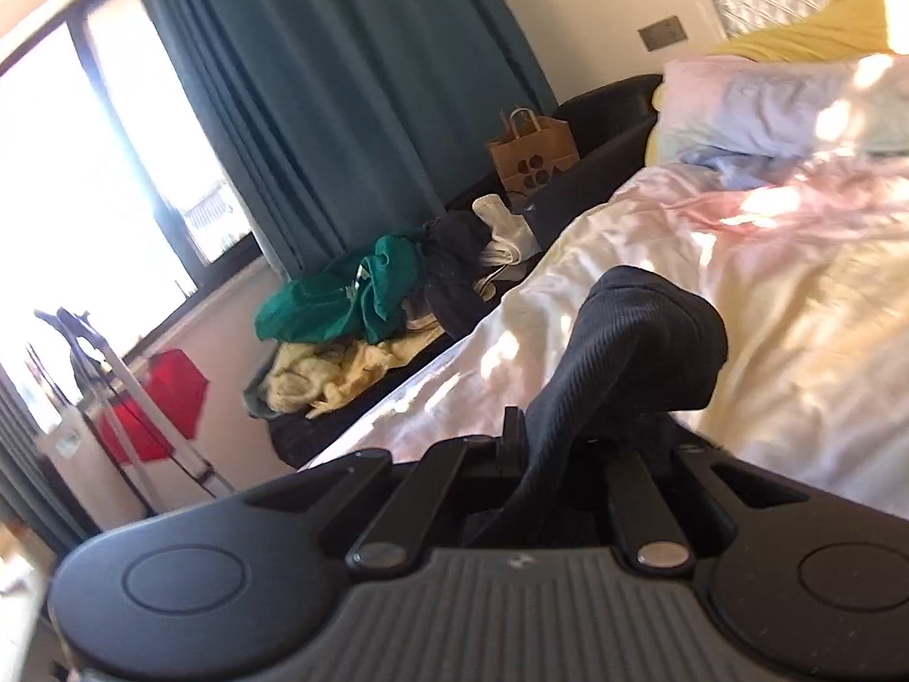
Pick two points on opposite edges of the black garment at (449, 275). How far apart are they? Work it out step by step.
Actual size ≈ 15.3 cm
Edges: (423, 275), (480, 275)
Size in pixels = 480 − 423 = 57 px
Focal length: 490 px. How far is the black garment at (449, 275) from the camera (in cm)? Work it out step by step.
Distance from the camera = focal length × actual size ÷ size in pixels = 490 × 15.3 ÷ 57 = 131.5 cm
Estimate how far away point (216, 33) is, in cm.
120.9
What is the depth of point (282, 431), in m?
1.20
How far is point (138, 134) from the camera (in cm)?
129.7
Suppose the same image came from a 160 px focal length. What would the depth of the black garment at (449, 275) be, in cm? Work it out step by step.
Distance from the camera = focal length × actual size ÷ size in pixels = 160 × 15.3 ÷ 57 = 42.9 cm
